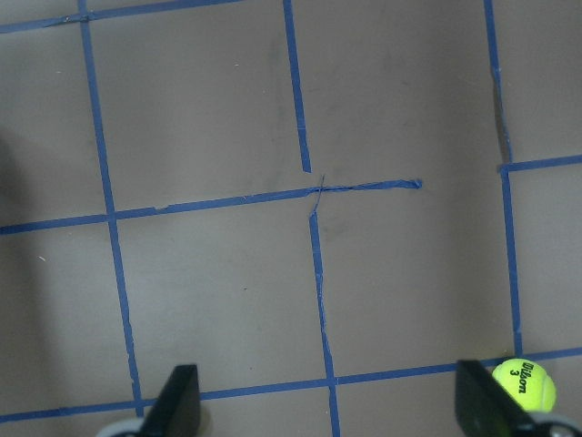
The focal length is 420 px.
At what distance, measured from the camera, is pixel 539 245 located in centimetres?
52.2

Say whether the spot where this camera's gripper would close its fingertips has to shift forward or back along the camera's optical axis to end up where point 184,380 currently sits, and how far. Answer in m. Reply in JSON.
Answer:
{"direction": "back", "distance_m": 0.028}

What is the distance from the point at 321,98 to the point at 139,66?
0.220m

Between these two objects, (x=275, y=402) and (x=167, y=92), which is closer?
(x=167, y=92)

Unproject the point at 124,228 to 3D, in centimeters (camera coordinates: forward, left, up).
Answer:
(51.9, 20.6, -1.0)

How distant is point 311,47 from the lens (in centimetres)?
50.1

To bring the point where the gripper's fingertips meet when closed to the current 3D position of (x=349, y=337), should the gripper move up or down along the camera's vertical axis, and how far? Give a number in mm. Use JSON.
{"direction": "down", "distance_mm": 90}

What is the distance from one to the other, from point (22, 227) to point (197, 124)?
0.252m

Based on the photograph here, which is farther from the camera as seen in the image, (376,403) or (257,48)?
(376,403)

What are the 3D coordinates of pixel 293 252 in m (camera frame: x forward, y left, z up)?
(0.522, -0.002, -0.040)

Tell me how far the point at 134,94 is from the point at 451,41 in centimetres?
38.4

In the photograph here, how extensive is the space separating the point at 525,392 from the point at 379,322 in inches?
6.81

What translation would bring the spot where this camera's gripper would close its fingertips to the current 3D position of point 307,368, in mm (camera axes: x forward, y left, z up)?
(374, -8, -130)

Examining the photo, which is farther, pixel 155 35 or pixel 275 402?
pixel 275 402

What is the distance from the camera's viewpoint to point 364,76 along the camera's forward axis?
0.504 meters

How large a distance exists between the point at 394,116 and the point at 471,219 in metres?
0.158

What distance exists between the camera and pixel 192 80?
50.4 centimetres

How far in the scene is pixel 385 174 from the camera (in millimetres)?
514

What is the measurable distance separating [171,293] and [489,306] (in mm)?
398

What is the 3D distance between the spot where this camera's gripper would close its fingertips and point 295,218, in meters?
0.363

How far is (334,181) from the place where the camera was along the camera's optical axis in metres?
0.515

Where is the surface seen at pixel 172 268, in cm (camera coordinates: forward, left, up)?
(52.3, 14.8, -6.0)

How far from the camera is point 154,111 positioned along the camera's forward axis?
1.663 feet

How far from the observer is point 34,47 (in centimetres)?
50.0

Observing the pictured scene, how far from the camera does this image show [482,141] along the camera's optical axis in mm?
511
